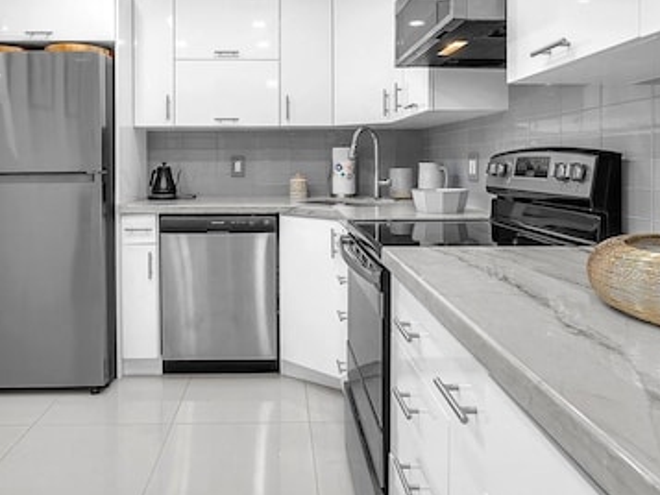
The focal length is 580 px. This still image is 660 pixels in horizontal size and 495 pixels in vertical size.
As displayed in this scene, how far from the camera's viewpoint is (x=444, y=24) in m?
1.65

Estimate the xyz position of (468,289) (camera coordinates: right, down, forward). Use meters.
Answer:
(0.24, 0.07, 1.05)

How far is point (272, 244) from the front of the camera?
3127 mm

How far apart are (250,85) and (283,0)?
1.79ft

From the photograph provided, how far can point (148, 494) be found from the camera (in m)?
2.08

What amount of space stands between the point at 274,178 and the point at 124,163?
3.28ft

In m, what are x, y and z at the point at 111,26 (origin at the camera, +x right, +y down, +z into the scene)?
(-1.18, -1.19, 2.93)

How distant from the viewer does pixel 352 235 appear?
82.0 inches

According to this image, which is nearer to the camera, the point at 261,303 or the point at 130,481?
the point at 130,481

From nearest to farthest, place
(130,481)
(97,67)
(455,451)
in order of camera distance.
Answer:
1. (455,451)
2. (130,481)
3. (97,67)

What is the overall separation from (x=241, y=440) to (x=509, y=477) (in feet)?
6.19

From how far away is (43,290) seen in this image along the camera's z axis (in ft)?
9.54

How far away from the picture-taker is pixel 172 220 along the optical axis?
3086 millimetres

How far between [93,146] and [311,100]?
1.29 meters

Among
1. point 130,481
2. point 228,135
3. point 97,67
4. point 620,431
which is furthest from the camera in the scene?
point 228,135

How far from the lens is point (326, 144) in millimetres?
3767

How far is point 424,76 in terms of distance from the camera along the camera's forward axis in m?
2.46

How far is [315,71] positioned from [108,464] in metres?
2.31

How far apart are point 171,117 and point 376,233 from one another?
6.32 ft

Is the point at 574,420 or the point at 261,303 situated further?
the point at 261,303

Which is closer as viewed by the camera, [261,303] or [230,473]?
[230,473]

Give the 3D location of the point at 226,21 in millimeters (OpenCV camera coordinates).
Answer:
(-619, -1352, 3271)

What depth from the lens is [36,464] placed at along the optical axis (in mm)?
2268
